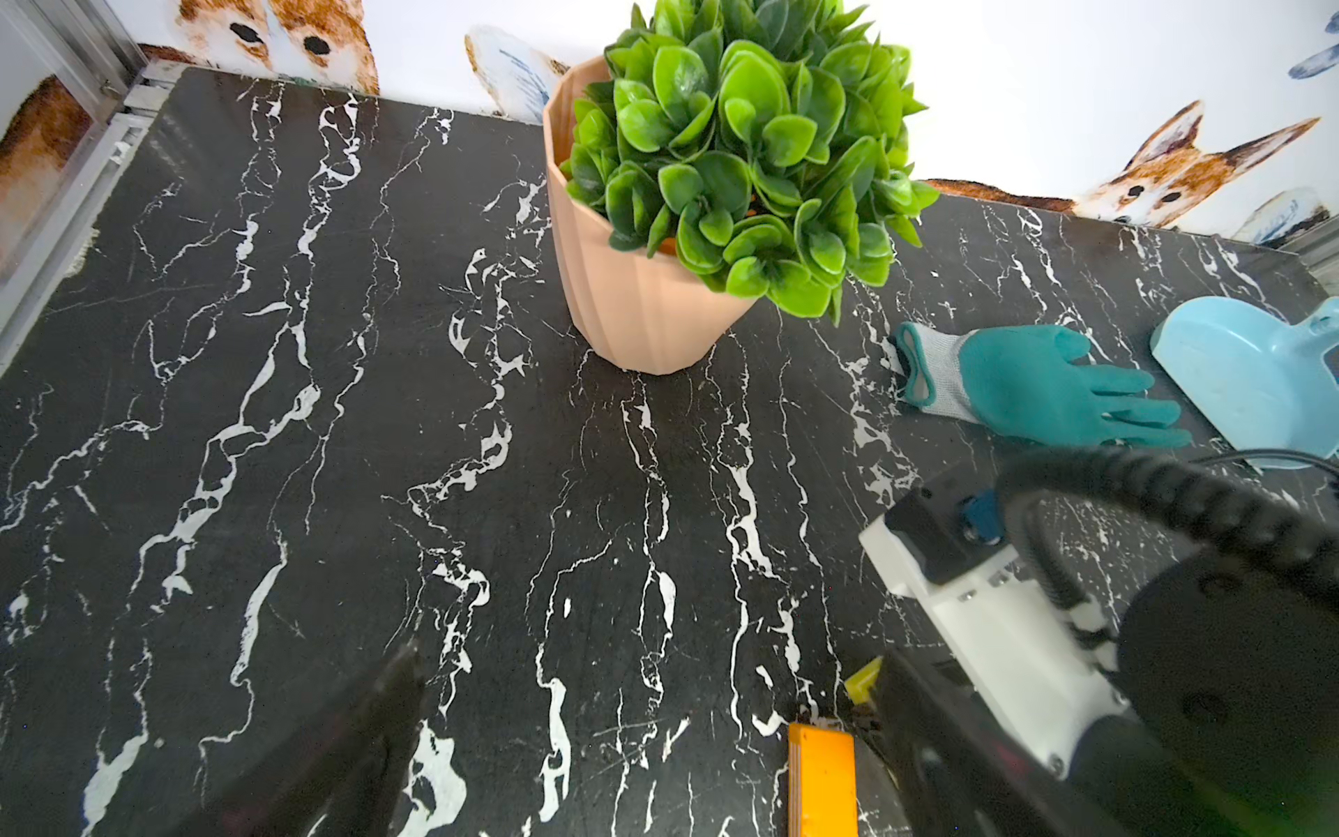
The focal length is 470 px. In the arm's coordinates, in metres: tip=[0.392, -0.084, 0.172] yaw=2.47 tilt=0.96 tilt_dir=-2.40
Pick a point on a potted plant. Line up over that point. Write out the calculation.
Potted plant: at (727, 137)
Going straight down, the gripper lands at: (588, 668)
Offset right in the image ~ 0.024 m
Offset up in the image ~ 0.153 m
Image right, in the arm's axes = (cos(yaw), sin(yaw)) = (cos(2.47), sin(2.47)) = (-0.783, 0.622)
Image up, in the arm's axes = (-sin(yaw), cos(yaw)) = (-0.622, -0.783)
Move = offset right * image right + offset up * image up = 0.024 * (-0.783, 0.622) + 0.153 * (-0.622, -0.783) = (-0.114, -0.105) m
New position = tip + move = (0.392, -0.084) + (-0.114, -0.105) = (0.278, -0.189) m
Distance to move = sqrt((-0.114)**2 + (-0.105)**2) = 0.155 m
Lined up before moving (within 0.02 m)? 0.155 >= 0.02, so no
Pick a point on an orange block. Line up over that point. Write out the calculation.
Orange block: at (820, 748)
Going straight down, the gripper lands at: (588, 668)
Offset right in the image ~ 0.114 m
Offset up in the image ~ -0.034 m
Image right, in the arm's axes = (cos(yaw), sin(yaw)) = (cos(2.47), sin(2.47)) = (-0.783, 0.622)
Image up, in the arm's axes = (-sin(yaw), cos(yaw)) = (-0.622, -0.783)
Move = offset right * image right + offset up * image up = 0.114 * (-0.783, 0.622) + (-0.034) * (-0.622, -0.783) = (-0.068, 0.098) m
New position = tip + move = (0.392, -0.084) + (-0.068, 0.098) = (0.324, 0.014) m
Distance to move = sqrt((-0.068)**2 + 0.098**2) = 0.119 m
Lined up before moving (within 0.02 m)? 0.119 >= 0.02, so no
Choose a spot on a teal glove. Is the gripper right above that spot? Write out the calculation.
Teal glove: at (1001, 379)
Going straight down, the gripper lands at: (588, 668)
Offset right in the image ~ 0.281 m
Offset up in the image ~ 0.171 m
Image right, in the arm's axes = (cos(yaw), sin(yaw)) = (cos(2.47), sin(2.47)) = (-0.783, 0.622)
Image up, in the arm's axes = (-sin(yaw), cos(yaw)) = (-0.622, -0.783)
Move = offset right * image right + offset up * image up = 0.281 * (-0.783, 0.622) + 0.171 * (-0.622, -0.783) = (-0.326, 0.041) m
New position = tip + move = (0.392, -0.084) + (-0.326, 0.041) = (0.066, -0.043) m
Distance to move = sqrt((-0.326)**2 + 0.041**2) = 0.329 m
Lined up (within 0.02 m)? 0.329 >= 0.02, so no
